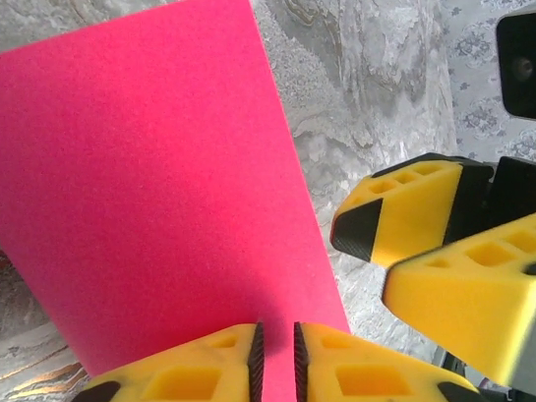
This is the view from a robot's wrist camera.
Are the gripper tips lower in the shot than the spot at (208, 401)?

No.

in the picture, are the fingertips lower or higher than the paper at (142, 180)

Lower.

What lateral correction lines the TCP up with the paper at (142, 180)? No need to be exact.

0.03 m left.

